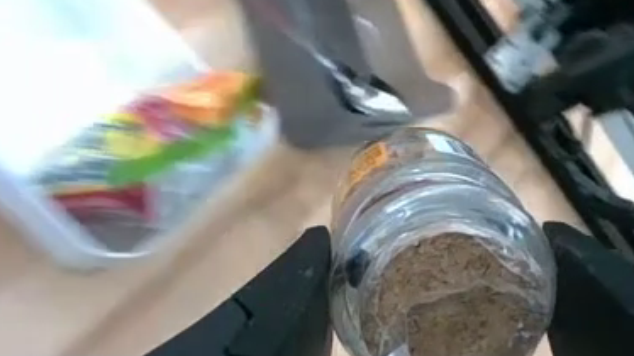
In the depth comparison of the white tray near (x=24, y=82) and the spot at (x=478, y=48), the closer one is the white tray near (x=24, y=82).
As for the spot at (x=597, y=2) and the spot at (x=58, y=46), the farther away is the spot at (x=597, y=2).
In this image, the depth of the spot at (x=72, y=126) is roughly 36.5 cm.
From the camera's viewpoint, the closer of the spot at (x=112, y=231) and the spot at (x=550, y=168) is the spot at (x=112, y=231).
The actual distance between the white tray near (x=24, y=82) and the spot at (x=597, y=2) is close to 96.3 cm.
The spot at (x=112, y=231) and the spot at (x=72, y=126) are 11.0 cm apart.
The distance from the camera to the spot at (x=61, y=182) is 29.5 cm.
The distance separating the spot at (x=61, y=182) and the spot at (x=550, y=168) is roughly 54.0 cm.
